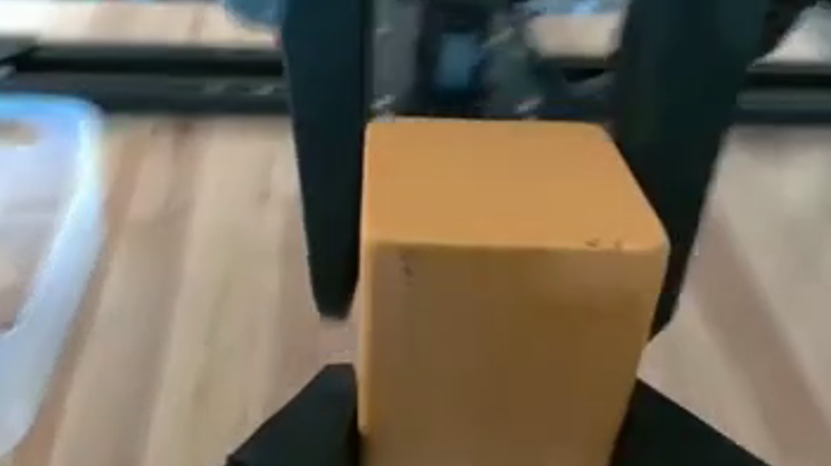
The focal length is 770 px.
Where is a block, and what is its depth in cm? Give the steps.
Pixel: (514, 256)
Opposite edges: (358, 366), (635, 373)
Apparent span = √((635 − 358)² + (373 − 366)²) = 277 px
True span ≈ 2.9 cm
Distance = focal length × true span / apparent span = 770 × 2.9 / 277 = 8.1 cm
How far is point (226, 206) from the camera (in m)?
0.49
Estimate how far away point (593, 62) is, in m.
0.62
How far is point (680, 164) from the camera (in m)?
0.12
